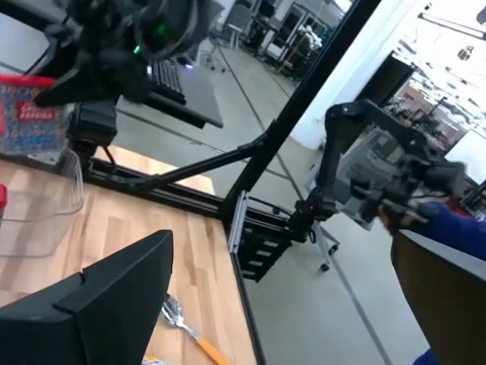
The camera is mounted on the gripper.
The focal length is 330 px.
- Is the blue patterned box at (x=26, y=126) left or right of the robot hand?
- Left
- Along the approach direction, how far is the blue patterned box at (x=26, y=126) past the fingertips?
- About 0.272 meters
